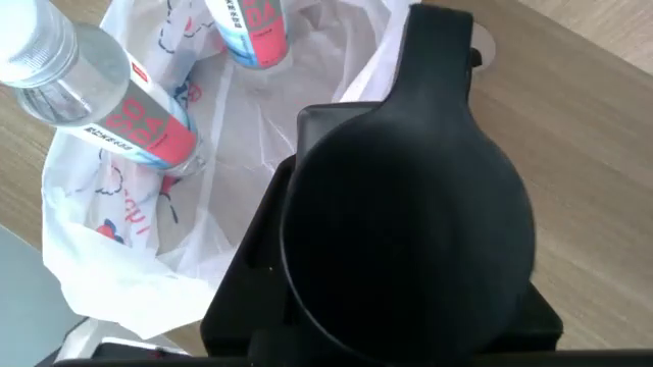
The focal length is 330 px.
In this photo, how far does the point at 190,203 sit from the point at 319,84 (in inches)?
6.85

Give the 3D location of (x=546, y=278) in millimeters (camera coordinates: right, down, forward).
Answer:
(191, 84, 288)

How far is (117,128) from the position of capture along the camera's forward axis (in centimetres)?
18.7

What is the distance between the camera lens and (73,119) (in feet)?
0.550

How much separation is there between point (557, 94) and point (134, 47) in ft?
1.252

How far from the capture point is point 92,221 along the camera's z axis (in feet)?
0.846

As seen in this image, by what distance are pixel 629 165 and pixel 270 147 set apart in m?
0.329

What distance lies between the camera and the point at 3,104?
0.302 metres

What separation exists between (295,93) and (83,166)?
0.192 metres

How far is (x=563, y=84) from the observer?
0.314 m

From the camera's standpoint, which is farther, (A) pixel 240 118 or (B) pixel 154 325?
(A) pixel 240 118

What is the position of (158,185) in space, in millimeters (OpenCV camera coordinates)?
(-159, 3, 314)

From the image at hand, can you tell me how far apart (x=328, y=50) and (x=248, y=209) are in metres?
0.181

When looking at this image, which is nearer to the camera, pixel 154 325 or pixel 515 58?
pixel 154 325

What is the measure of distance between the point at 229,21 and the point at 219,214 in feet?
0.562

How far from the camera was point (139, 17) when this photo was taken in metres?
0.274

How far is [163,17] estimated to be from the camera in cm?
28.7

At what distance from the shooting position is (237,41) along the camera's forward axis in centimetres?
25.3

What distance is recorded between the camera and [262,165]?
1.068ft

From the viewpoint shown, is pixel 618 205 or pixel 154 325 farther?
pixel 618 205

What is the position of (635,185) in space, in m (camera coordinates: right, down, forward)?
(0.276, 0.003, 0.296)
